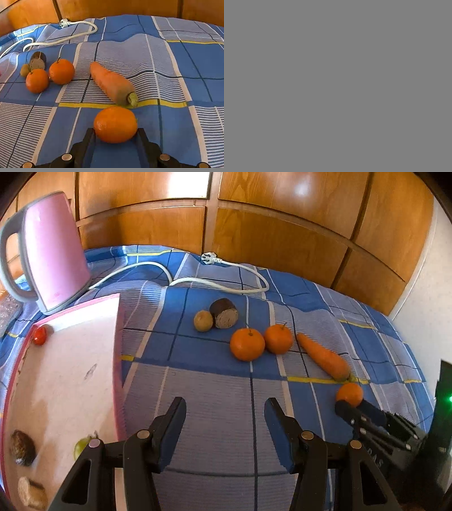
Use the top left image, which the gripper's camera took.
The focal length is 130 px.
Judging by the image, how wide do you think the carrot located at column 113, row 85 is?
2.8 cm
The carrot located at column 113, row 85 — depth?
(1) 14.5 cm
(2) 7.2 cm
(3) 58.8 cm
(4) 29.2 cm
(1)
